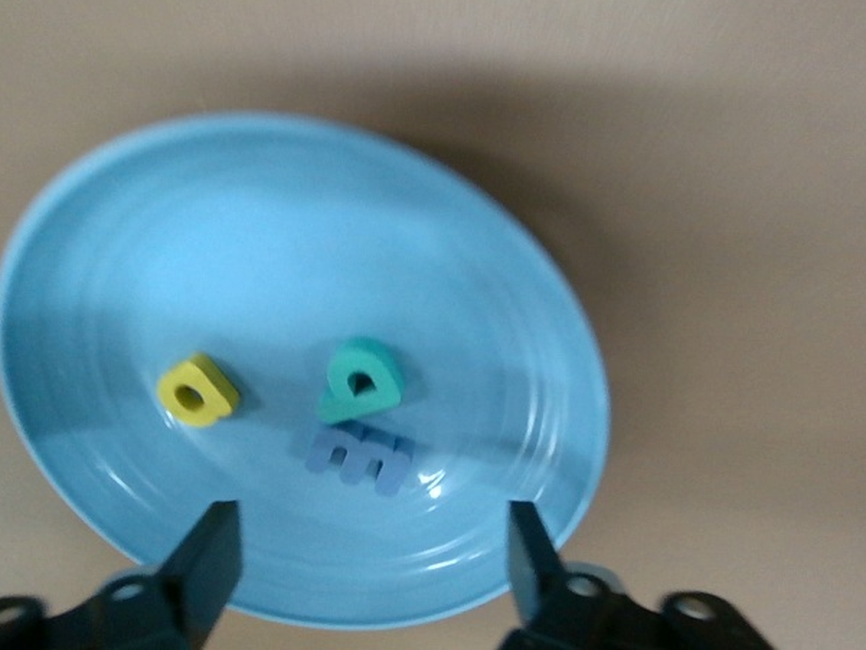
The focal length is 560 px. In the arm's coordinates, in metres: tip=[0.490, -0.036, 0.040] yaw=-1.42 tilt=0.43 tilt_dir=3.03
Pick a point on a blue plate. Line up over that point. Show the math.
Blue plate: pixel (255, 239)
Where the gripper would land: (391, 438)
Offset right in the picture ≈ -0.040 m
Offset up in the picture ≈ 0.072 m
Picture right, in the arm's axes = (cos(yaw), sin(yaw)) = (cos(-1.42), sin(-1.42)) = (0.150, -0.989)
Picture up, in the arm's axes = (-sin(yaw), cos(yaw)) = (0.989, 0.150)
Move = offset right · picture right + offset up · picture up = -0.040 · (0.150, -0.989) + 0.072 · (0.989, 0.150) = (0.065, 0.050) m
Goal = tip + move = (0.490, -0.036) + (0.065, 0.050) = (0.555, 0.014) m
Distance to move = √(0.065² + 0.050²) = 0.082 m
Lined up before moving (within 0.02 m)? 0.082 ≥ 0.02, so no
